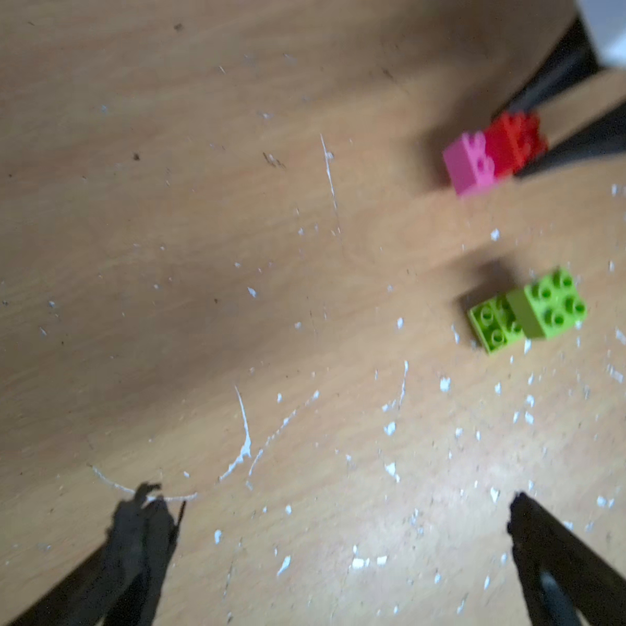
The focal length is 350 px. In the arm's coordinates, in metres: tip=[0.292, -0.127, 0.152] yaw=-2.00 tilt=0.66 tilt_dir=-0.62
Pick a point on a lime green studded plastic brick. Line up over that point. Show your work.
Lime green studded plastic brick: at (546, 305)
Spot straight below the gripper: (304, 439)
Error right in the picture ≈ 0.139 m
Error up in the picture ≈ 0.076 m
Picture right, in the arm's axes = (cos(yaw), sin(yaw)) = (cos(-2.00), sin(-2.00)) = (-0.416, -0.909)
Picture up, in the arm's axes = (-sin(yaw), cos(yaw)) = (0.909, -0.416)
Move = error right × picture right + error up × picture up = 0.139 × (-0.416, -0.909) + 0.076 × (0.909, -0.416) = (0.011, -0.158) m
Goal = tip + move = (0.292, -0.127) + (0.011, -0.158) = (0.303, -0.285) m
Distance to move = √(0.011² + (-0.158)²) = 0.158 m
Lined up already (within 0.02 m)? 0.158 ≥ 0.02, so no
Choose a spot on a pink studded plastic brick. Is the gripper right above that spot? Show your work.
Pink studded plastic brick: at (470, 166)
Spot straight below the gripper: (304, 439)
Error right in the picture ≈ 0.107 m
Error up in the picture ≈ 0.167 m
Picture right, in the arm's axes = (cos(yaw), sin(yaw)) = (cos(-2.00), sin(-2.00)) = (-0.416, -0.909)
Picture up, in the arm's axes = (-sin(yaw), cos(yaw)) = (0.909, -0.416)
Move = error right × picture right + error up × picture up = 0.107 × (-0.416, -0.909) + 0.167 × (0.909, -0.416) = (0.107, -0.167) m
Goal = tip + move = (0.292, -0.127) + (0.107, -0.167) = (0.399, -0.294) m
Distance to move = √(0.107² + (-0.167)²) = 0.198 m
Lined up (within 0.02 m)? 0.198 ≥ 0.02, so no
